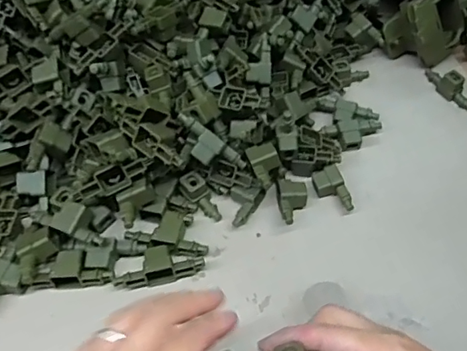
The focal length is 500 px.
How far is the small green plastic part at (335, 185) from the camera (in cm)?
44.7
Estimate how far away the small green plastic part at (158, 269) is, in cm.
39.1
